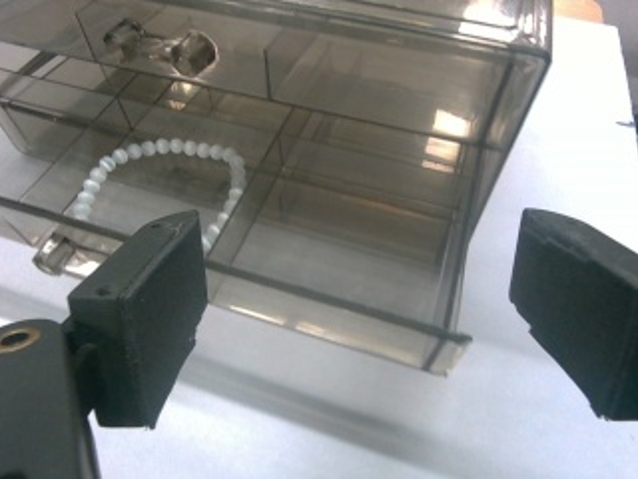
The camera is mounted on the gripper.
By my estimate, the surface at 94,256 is 0.14 meters from the camera.
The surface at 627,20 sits 1.41 meters from the camera.
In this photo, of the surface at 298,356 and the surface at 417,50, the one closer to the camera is the surface at 417,50.
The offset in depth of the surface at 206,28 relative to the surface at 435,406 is -0.02 meters.
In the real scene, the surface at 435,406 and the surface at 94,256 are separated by 0.13 meters, point to point.
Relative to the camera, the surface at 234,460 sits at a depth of 0.15 meters.
